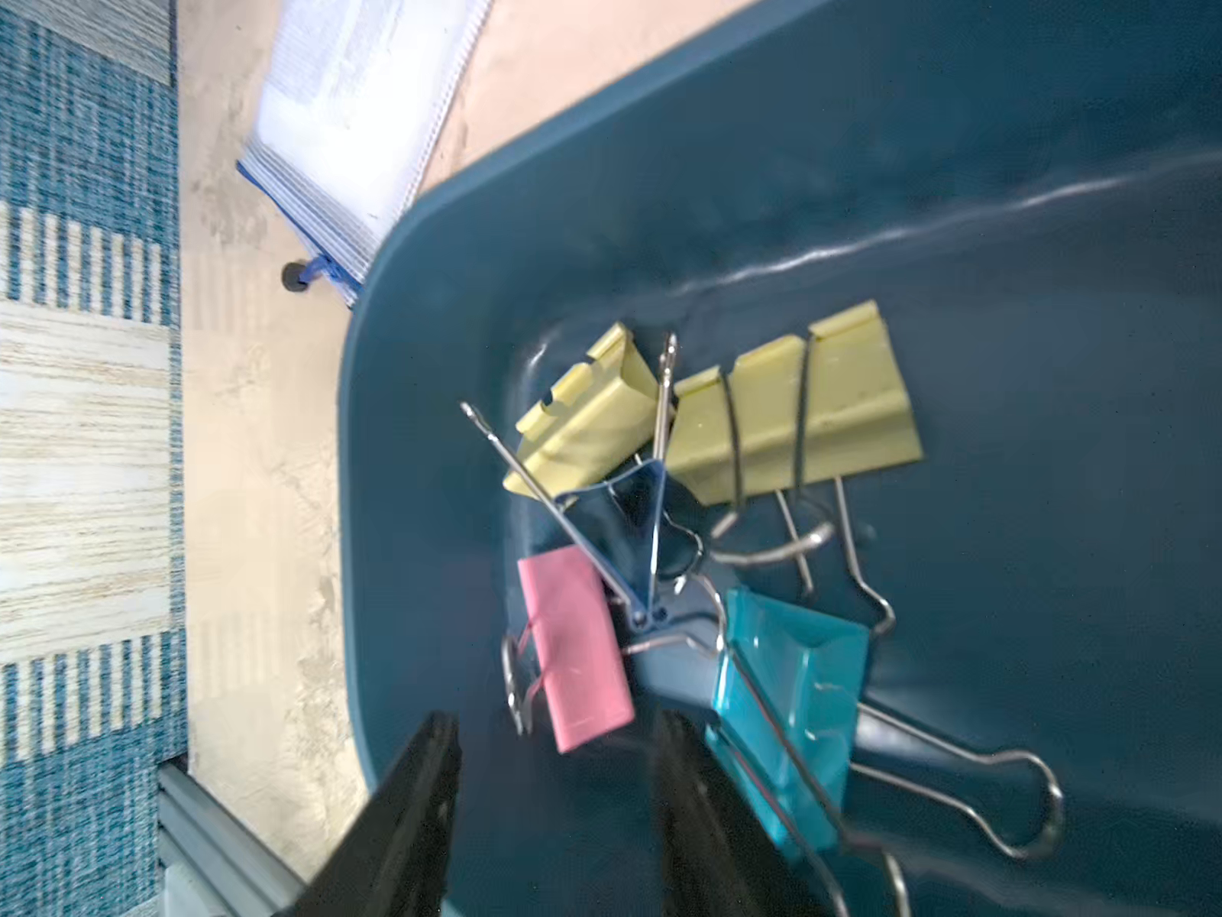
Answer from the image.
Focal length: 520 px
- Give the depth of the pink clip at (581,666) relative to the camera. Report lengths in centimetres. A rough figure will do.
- The depth is 15 cm.
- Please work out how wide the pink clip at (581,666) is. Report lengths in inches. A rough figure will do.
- That'd be about 1 in.
